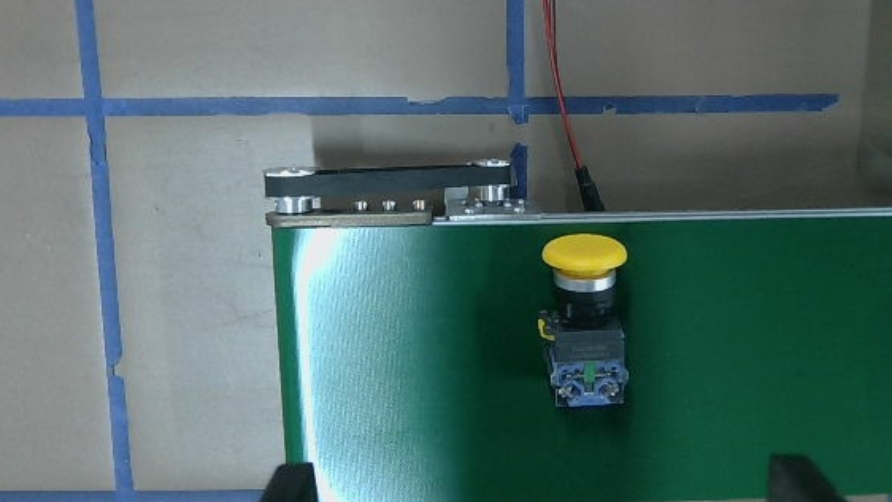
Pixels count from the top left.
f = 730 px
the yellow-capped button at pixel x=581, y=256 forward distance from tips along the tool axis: 7.3 in
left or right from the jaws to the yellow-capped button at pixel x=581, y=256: right
